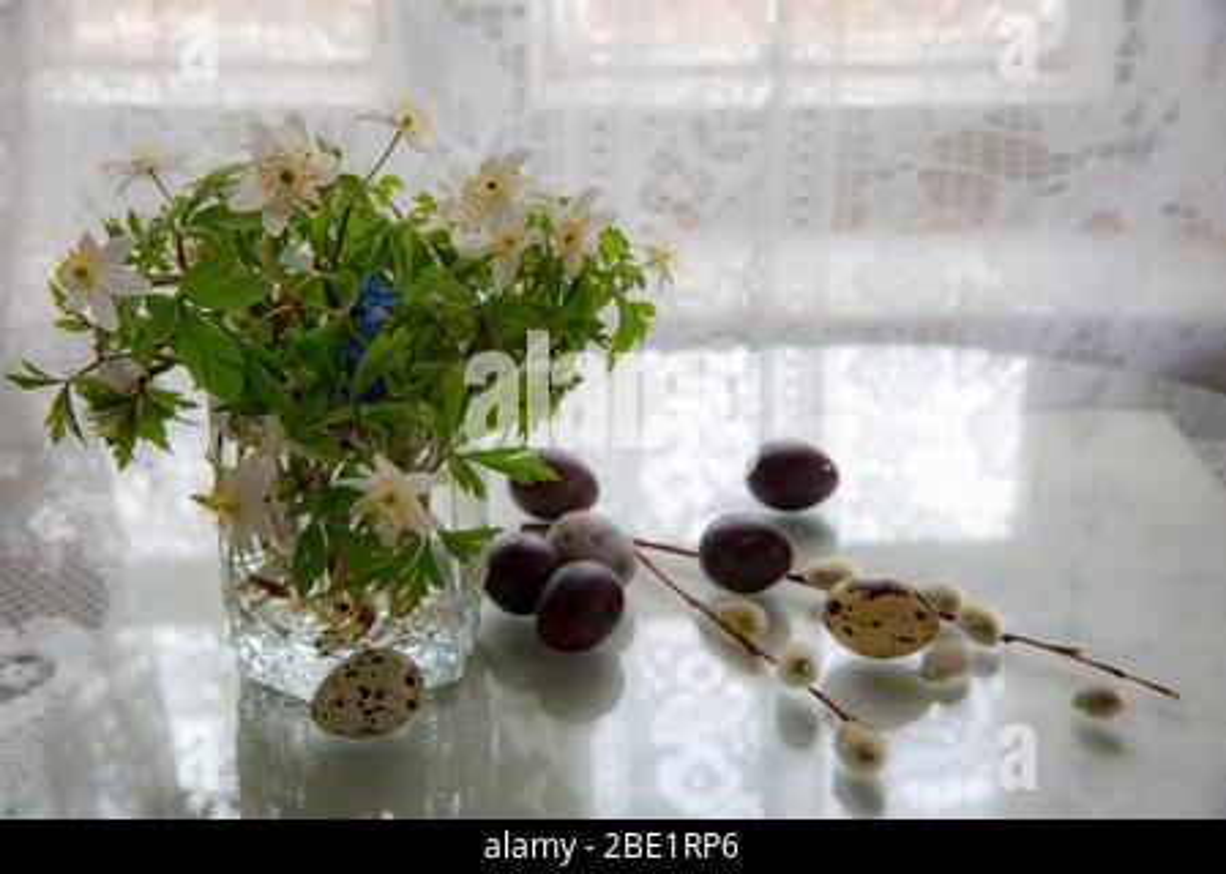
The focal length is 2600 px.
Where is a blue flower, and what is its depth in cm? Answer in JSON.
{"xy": [369, 326], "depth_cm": 72.1}
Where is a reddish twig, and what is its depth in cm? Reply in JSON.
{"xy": [1006, 637], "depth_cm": 81.2}
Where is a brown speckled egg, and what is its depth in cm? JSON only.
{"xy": [880, 618], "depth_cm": 79.2}
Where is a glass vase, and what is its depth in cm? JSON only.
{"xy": [331, 607], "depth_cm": 76.9}
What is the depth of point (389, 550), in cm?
72.6
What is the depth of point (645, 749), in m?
0.76
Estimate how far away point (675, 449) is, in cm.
95.5
